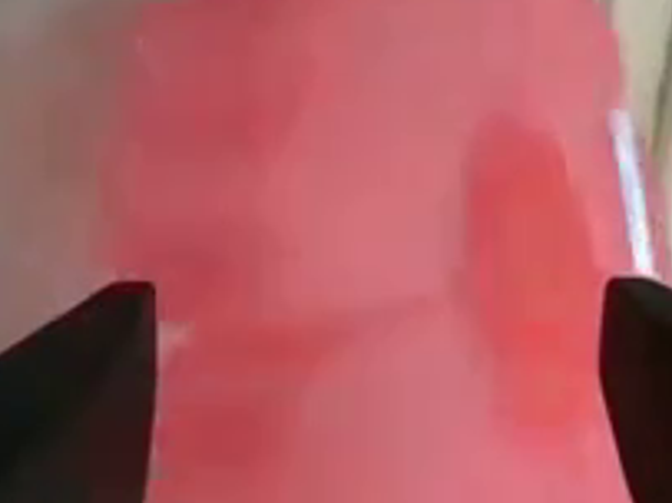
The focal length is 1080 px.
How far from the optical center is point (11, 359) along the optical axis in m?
0.083

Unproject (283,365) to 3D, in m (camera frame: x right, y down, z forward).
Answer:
(-0.007, 0.014, 0.140)

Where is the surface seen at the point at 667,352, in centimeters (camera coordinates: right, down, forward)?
(2.7, 0.8, 9.2)

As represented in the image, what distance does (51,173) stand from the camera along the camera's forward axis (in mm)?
144

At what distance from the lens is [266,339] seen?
139mm

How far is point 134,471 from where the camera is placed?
3.59 inches

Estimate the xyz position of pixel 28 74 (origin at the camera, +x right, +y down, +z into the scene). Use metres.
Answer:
(-0.042, -0.024, 0.143)

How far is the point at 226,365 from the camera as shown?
139 millimetres

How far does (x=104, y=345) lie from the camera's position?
0.085 meters

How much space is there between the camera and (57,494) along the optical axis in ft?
0.237

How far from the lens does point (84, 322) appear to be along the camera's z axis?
90mm

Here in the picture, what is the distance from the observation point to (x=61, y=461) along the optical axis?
72mm
